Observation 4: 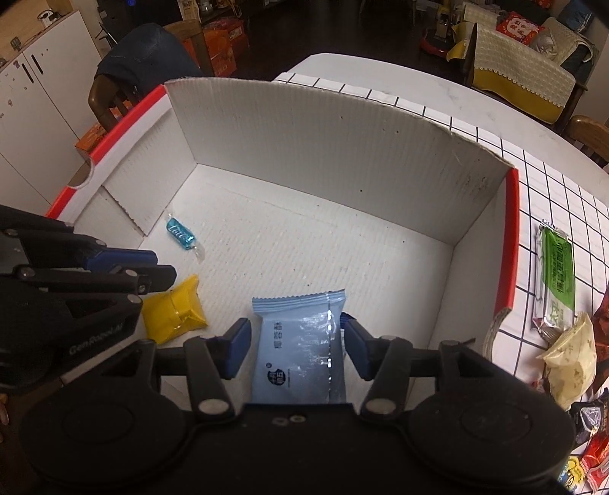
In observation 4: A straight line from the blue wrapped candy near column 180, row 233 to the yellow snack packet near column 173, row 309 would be 7 centimeters long.
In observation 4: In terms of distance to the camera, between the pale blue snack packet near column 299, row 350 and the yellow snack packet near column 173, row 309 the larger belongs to the yellow snack packet.
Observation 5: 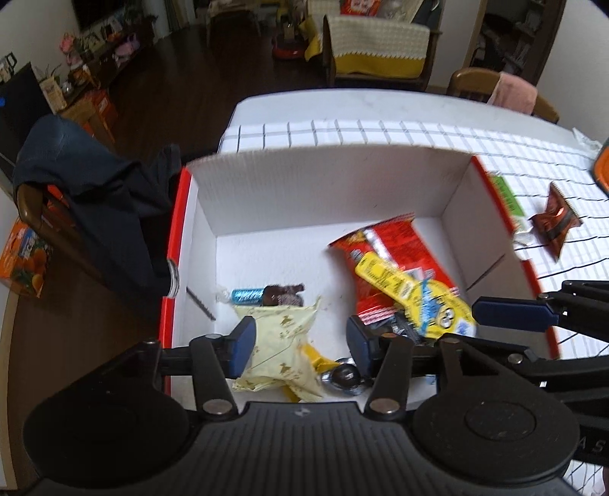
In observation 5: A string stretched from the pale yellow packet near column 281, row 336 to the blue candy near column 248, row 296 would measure 9 centimeters.
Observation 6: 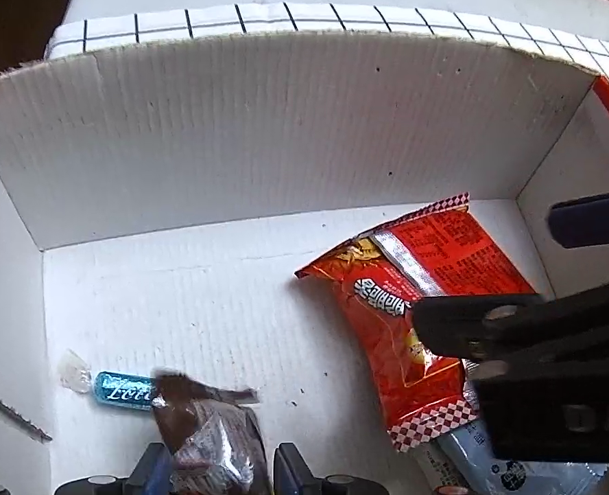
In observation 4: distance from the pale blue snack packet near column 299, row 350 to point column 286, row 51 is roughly 233 centimeters
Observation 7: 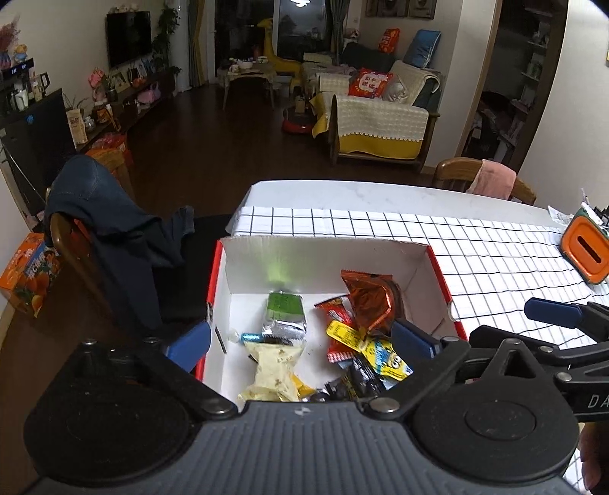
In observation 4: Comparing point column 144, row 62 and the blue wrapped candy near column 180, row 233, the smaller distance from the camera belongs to the blue wrapped candy near column 180, row 233.
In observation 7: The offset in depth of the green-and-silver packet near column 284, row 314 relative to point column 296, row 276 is -8 centimeters.
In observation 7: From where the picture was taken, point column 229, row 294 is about 40 centimeters away.
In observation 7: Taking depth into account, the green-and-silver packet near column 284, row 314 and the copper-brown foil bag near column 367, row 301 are 10 centimeters apart.
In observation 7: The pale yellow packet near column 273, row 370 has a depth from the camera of 27 centimeters.
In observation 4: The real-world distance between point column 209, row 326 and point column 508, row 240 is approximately 21 centimeters.
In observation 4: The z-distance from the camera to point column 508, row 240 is 11 centimeters.
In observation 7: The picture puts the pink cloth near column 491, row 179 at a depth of 81 centimeters.
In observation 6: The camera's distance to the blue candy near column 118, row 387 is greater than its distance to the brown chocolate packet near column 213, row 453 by 5 centimeters.
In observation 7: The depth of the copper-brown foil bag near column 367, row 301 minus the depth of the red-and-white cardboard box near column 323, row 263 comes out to -5 centimeters.
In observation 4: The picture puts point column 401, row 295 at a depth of 21 centimeters.
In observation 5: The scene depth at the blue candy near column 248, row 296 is 27 centimeters.
